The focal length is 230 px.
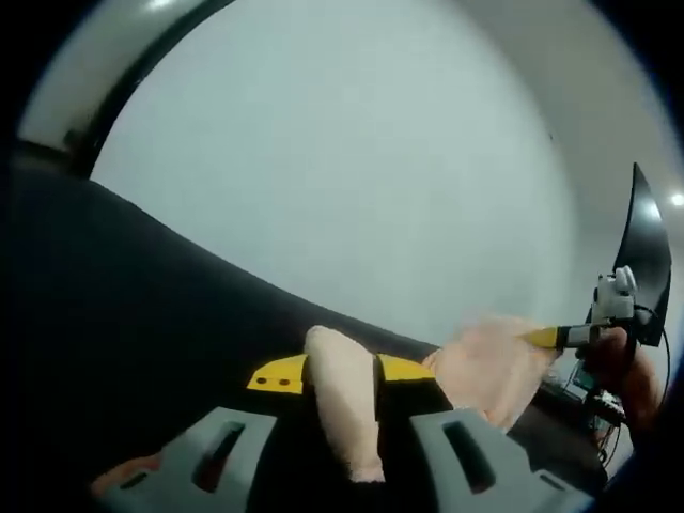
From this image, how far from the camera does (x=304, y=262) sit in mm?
499

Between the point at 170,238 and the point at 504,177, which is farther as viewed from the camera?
the point at 504,177

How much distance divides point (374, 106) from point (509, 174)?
2.254ft

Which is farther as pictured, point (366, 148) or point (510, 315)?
point (510, 315)

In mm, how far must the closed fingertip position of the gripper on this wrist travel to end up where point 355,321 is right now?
426

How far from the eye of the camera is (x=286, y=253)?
1.577 ft

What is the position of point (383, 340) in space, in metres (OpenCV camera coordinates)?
(0.080, 0.186, 0.477)

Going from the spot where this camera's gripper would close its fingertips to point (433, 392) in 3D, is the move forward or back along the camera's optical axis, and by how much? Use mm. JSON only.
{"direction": "back", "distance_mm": 57}

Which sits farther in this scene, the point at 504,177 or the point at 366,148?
the point at 504,177

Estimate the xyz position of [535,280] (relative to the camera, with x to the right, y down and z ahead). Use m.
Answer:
(1.168, 0.146, 1.031)

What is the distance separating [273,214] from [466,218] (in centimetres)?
59.4

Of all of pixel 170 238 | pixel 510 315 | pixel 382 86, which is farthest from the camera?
pixel 510 315

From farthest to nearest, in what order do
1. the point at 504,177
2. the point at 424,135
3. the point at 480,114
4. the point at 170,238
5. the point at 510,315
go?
the point at 510,315 > the point at 504,177 > the point at 480,114 > the point at 424,135 > the point at 170,238

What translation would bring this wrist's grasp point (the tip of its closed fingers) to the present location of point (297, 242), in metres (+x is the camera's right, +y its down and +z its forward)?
(-0.106, -0.083, 0.361)

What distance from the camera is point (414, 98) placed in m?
0.521

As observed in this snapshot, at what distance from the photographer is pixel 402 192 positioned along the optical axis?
56.0 centimetres

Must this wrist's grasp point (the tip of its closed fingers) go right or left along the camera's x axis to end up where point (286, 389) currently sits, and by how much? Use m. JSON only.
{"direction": "left", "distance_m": 0.021}

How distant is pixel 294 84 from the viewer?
1.323 ft

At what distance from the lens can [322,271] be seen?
51.9cm

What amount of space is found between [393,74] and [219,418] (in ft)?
2.437

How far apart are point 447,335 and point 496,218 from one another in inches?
19.33

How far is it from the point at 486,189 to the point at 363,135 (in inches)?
20.38

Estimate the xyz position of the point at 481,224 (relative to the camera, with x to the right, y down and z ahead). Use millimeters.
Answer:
(483, -115, 706)

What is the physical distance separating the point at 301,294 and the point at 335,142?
358 mm

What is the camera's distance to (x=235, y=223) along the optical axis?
0.428 meters

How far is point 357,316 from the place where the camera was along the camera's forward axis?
57.5cm

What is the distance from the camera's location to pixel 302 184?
1.523 ft
